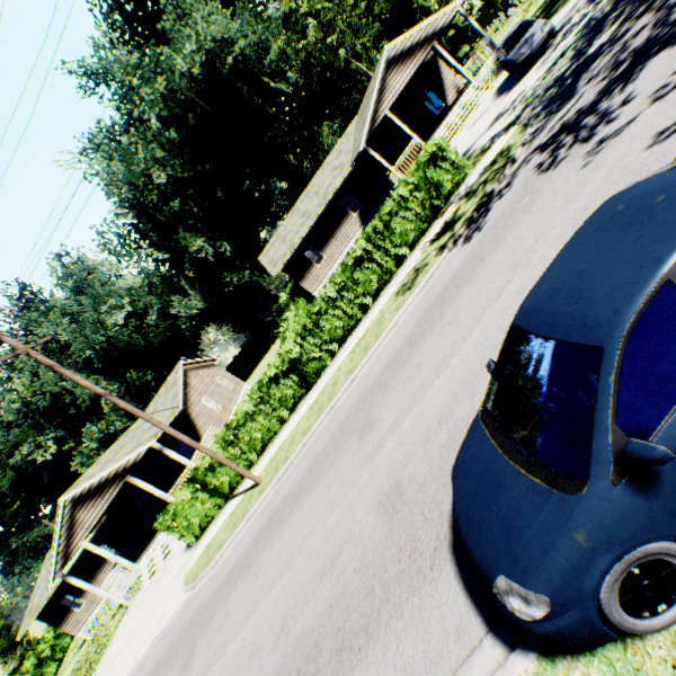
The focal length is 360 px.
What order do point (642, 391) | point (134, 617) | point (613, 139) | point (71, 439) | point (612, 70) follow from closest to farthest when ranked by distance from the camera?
point (642, 391) < point (613, 139) < point (612, 70) < point (134, 617) < point (71, 439)

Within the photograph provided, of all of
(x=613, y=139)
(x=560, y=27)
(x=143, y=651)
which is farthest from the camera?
(x=560, y=27)

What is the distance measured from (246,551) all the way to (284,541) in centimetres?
273

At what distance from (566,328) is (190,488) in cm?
1720

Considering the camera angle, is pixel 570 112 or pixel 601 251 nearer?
pixel 601 251

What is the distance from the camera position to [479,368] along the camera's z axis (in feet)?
20.9

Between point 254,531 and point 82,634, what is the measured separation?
29.3m

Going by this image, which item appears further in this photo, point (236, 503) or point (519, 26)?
point (519, 26)

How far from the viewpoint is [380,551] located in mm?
5803

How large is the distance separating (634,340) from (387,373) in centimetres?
747

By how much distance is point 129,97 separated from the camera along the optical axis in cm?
3198

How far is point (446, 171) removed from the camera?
14.4 metres

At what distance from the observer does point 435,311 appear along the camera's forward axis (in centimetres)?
946

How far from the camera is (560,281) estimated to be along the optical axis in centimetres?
323

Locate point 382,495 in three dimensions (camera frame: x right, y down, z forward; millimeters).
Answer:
(819, 2867, 6646)

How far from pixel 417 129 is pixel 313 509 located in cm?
2897

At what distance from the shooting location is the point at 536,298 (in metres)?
3.44

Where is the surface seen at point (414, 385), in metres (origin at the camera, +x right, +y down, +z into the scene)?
(1.71, 1.06, 8.06)

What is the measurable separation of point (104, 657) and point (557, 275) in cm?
2838

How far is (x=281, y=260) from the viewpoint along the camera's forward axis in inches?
1122

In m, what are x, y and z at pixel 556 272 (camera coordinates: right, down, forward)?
(2.08, -0.63, 3.39)

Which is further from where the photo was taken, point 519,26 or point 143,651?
point 519,26

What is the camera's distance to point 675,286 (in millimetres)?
2361
